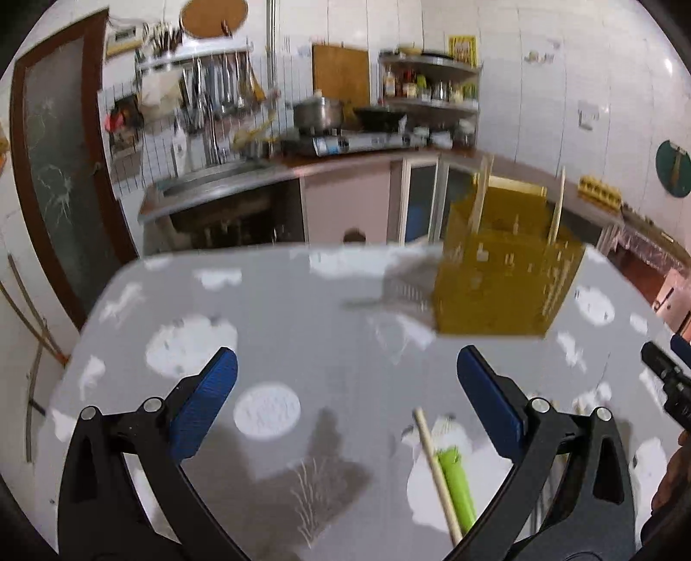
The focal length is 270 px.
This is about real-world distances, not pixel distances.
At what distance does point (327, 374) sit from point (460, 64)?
6.670 feet

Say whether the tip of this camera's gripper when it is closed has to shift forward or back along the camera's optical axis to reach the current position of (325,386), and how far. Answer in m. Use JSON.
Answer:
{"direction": "forward", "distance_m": 0.103}

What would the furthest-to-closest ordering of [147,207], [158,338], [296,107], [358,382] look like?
[296,107] → [147,207] → [158,338] → [358,382]

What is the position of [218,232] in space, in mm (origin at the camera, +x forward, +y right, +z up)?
(1254, -650, 218)

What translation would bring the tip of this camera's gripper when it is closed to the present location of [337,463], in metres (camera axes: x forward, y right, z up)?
(0.042, -0.006, -0.114)

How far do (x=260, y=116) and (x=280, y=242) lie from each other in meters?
0.71

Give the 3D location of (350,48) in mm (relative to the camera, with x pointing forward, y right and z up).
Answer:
(1266, 35, 1463)

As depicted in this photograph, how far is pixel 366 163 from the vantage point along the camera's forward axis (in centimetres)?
118.3

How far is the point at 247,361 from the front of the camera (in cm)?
25.3

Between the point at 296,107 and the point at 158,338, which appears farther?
the point at 296,107

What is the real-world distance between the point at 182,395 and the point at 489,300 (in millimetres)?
270

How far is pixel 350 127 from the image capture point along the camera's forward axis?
4.786 feet

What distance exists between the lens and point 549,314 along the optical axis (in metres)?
0.25

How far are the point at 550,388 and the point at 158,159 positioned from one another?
5.184 feet

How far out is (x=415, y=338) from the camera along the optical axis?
0.28 meters

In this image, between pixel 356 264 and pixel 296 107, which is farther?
pixel 296 107

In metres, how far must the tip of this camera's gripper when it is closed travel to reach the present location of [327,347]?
0.15

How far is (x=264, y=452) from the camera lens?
0.578ft

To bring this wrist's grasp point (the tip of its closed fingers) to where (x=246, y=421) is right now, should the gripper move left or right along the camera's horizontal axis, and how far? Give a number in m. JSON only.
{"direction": "left", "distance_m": 0.087}

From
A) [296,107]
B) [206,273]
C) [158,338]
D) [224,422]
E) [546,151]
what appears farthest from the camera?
[546,151]

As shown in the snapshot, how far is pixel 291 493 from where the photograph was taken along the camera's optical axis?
14.9 centimetres

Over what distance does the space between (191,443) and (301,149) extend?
4.006 ft

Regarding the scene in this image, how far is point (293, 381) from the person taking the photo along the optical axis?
9.31 inches

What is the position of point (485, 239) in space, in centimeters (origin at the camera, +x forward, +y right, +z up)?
(21.2, 12.4, 3.1)

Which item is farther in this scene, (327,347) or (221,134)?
(221,134)

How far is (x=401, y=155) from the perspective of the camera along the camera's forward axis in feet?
4.02

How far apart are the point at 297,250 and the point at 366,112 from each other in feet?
3.98
